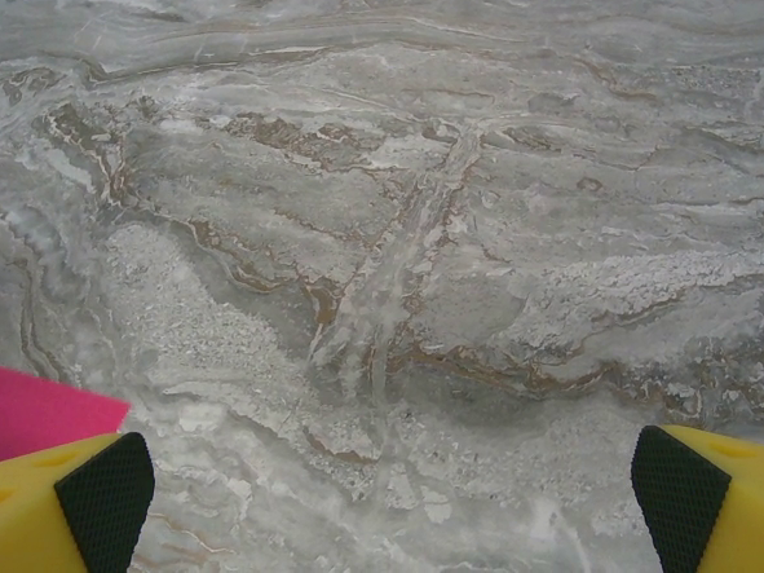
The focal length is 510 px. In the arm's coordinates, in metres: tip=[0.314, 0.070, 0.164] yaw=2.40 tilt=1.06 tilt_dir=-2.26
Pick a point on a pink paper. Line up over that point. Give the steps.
Pink paper: at (25, 414)
Where the gripper would land: (429, 544)
Error right in the image ≈ -0.208 m
Error up in the image ≈ 0.064 m
Image right, in the arm's axes = (cos(yaw), sin(yaw)) = (cos(2.40), sin(2.40)) = (-0.737, 0.675)
Image up, in the arm's axes = (-sin(yaw), cos(yaw)) = (-0.675, -0.737)
Move = error right * image right + error up * image up = -0.208 * (-0.737, 0.675) + 0.064 * (-0.675, -0.737) = (0.110, -0.188) m
Goal = tip + move = (0.314, 0.070) + (0.110, -0.188) = (0.424, -0.118) m
Length of the move = sqrt(0.110^2 + (-0.188)^2) = 0.218 m
Lined up before the move (within 0.02 m)? 0.218 >= 0.02, so no
